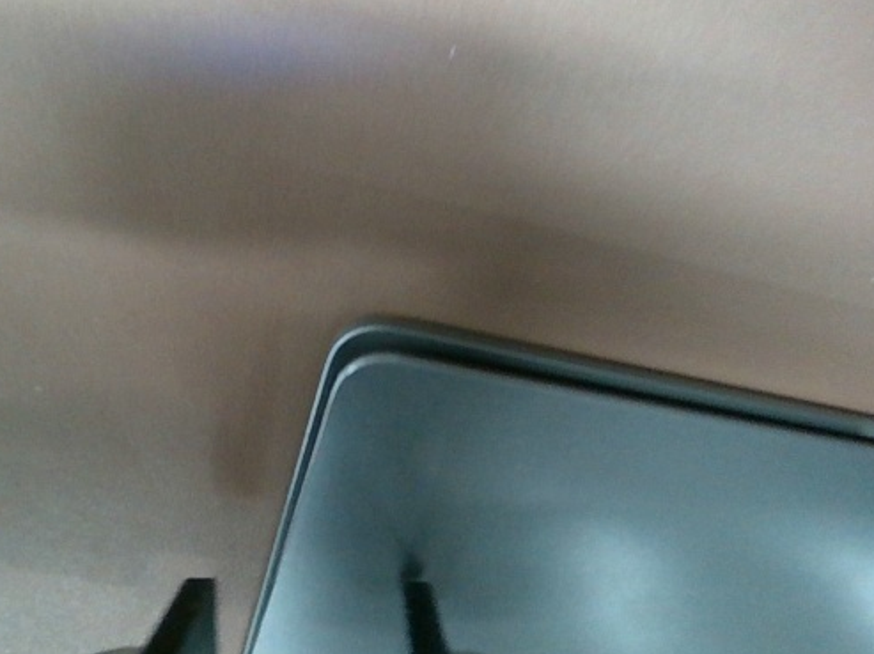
### How far would my fingertips travel in a straight line to get to the laptop, in millimeters?
I'd put it at 97 mm.

